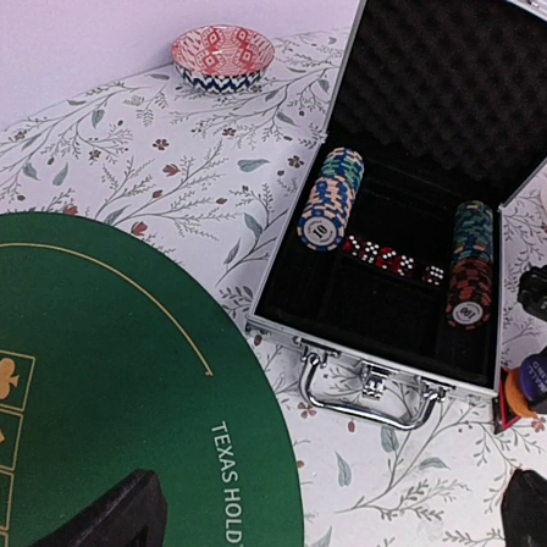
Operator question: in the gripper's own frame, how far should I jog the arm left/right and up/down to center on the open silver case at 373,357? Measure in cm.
right 2.8 centimeters; down 8.5 centimeters
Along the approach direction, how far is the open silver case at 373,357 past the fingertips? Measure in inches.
~7.2 inches
